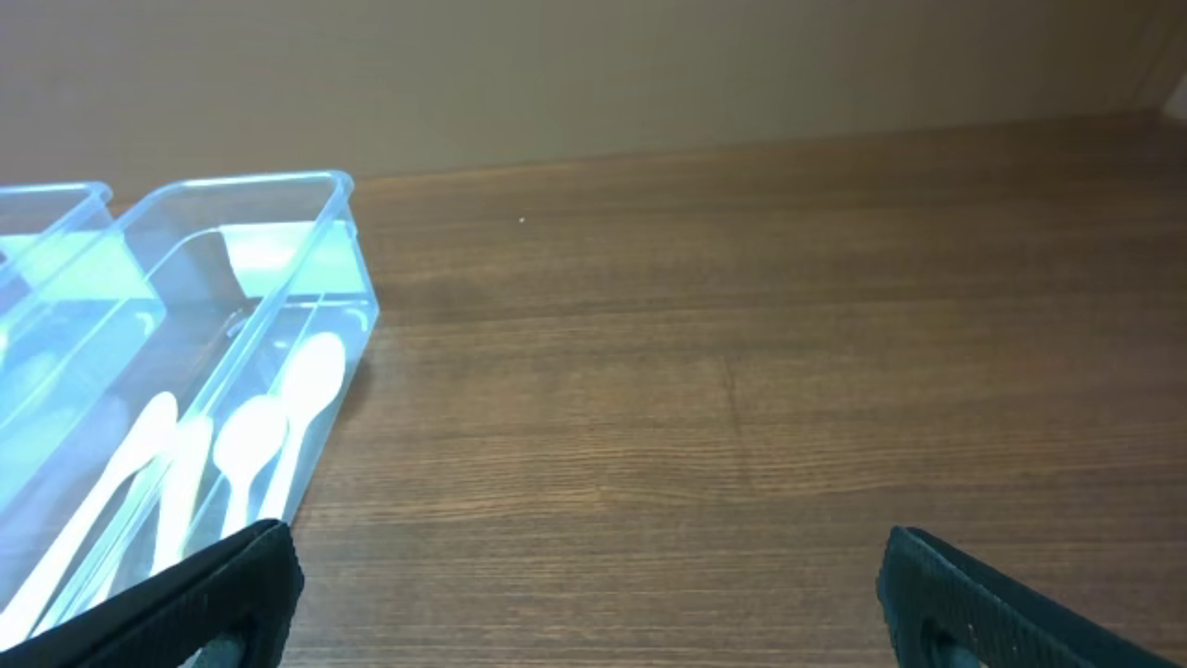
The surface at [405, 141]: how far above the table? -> 3.3 centimeters
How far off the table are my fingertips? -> 17.1 centimeters
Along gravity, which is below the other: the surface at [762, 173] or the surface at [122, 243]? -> the surface at [762, 173]
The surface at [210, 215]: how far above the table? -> 7.8 centimeters
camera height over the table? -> 26.0 centimeters
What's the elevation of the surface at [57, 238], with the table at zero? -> 8.6 centimeters
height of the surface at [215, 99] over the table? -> 8.8 centimeters
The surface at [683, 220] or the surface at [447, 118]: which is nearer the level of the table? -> the surface at [683, 220]
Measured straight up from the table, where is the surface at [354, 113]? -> 6.4 centimeters
